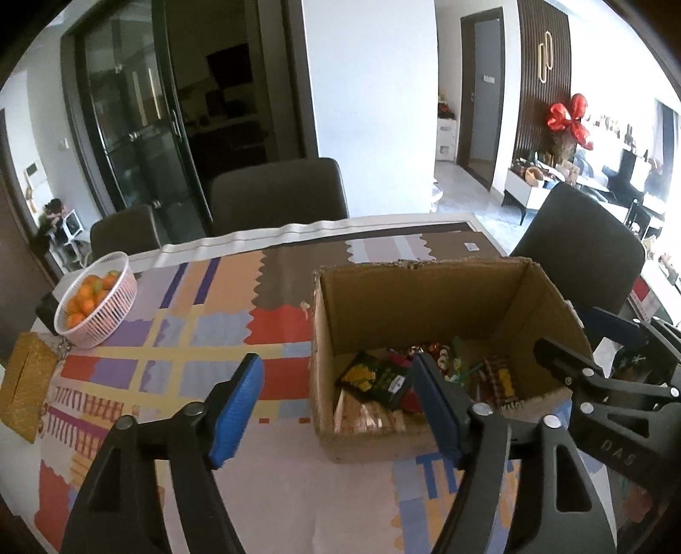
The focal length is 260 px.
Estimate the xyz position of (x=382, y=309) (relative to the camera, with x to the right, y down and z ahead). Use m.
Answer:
(0.047, 0.020, 0.267)

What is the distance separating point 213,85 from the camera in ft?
7.174

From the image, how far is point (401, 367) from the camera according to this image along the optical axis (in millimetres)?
270

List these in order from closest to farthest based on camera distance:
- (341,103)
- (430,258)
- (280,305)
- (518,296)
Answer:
(518,296), (280,305), (430,258), (341,103)

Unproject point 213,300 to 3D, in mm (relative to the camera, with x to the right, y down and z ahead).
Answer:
(-222, 18, 430)

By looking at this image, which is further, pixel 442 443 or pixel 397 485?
pixel 397 485

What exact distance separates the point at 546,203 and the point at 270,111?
135.3 cm

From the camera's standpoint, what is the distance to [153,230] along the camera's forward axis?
1.980ft

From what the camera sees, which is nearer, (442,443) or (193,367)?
(442,443)

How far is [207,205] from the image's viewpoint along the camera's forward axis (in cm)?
141.1

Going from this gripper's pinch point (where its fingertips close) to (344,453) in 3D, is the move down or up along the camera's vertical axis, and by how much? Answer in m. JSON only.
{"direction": "down", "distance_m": 0.092}

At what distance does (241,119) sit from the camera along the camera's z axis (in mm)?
2438

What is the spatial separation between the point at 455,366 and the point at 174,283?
0.532 m

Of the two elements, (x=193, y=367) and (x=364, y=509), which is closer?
(x=364, y=509)

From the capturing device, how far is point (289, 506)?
0.203 m

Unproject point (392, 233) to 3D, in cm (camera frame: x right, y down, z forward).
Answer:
(11.5, -11.7, 53.1)

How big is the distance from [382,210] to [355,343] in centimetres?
120.7

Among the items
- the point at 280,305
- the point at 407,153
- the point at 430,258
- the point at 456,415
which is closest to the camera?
the point at 456,415

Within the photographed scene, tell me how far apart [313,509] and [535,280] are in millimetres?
334

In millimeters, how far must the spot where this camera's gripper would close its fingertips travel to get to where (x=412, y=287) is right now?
141

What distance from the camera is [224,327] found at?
385 millimetres

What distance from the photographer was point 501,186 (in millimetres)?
2070

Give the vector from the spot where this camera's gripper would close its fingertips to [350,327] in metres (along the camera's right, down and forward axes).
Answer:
(0.015, 0.007, 0.156)

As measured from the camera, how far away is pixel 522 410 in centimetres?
12.9

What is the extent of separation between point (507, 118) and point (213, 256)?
8.587 ft

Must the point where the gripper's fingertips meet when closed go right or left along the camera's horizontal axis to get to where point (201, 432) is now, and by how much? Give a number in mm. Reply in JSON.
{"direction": "left", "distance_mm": 43}

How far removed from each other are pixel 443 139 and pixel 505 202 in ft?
4.422
